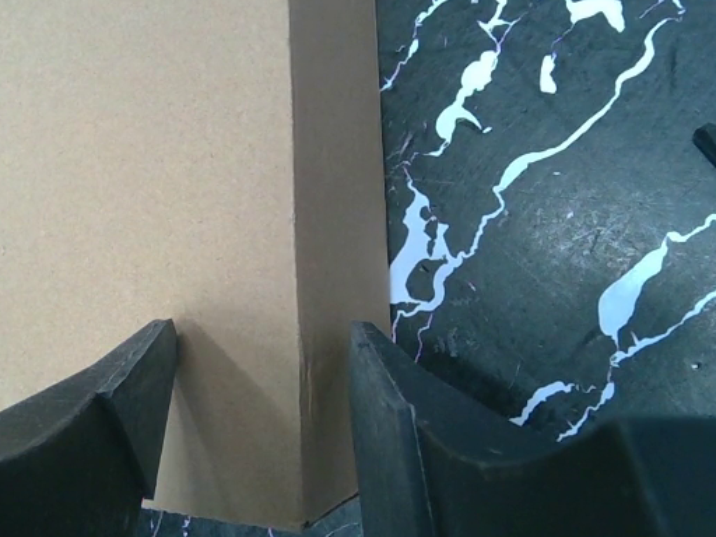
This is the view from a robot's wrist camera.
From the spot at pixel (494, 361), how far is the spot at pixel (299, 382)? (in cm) 6.7 cm
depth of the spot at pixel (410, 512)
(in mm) 78 mm
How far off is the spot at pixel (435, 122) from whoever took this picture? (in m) 0.189 m
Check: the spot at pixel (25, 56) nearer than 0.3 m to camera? yes
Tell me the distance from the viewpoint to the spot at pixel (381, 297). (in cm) 18.3 cm
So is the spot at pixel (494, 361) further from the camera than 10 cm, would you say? yes
